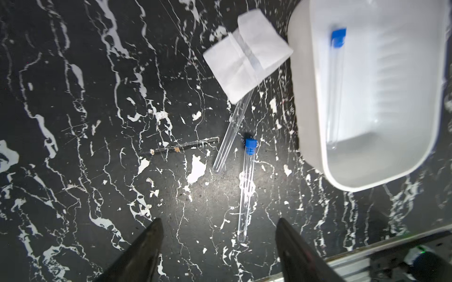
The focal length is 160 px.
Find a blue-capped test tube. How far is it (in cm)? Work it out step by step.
Location: (247, 184)
Opposite edges: (243, 242), (250, 138)
Size in pixels = sqrt((250 - 243)^2 + (242 - 138)^2) = 104 px
Physical size: about 16.8 cm
Depth = focal length * physical size / size in pixels = 160 * 16.8 / 104 = 25.8 cm
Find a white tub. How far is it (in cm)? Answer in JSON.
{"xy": [396, 38], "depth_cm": 21.6}
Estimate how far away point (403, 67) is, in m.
0.217
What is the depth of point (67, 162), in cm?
20.5
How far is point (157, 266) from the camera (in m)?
0.250
